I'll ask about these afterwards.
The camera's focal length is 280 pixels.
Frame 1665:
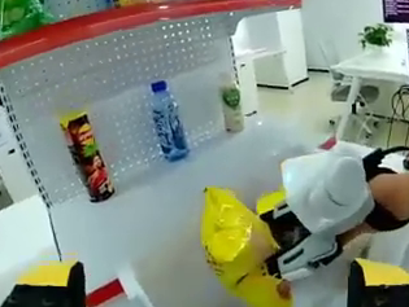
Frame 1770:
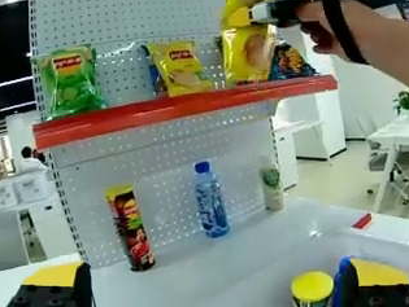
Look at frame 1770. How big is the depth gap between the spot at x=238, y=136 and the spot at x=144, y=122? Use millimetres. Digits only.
445
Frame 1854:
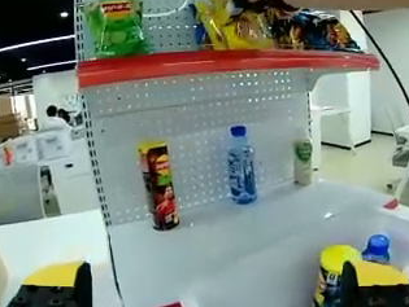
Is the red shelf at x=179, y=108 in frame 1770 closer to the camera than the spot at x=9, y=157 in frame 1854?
Yep
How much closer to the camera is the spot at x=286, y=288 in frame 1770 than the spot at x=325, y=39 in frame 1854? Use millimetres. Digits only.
129
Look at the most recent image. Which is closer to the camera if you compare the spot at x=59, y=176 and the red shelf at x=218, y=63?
red shelf at x=218, y=63
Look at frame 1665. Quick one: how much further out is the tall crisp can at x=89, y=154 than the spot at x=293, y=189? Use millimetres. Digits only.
333
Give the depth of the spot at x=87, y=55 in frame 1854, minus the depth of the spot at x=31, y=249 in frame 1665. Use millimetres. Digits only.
-129
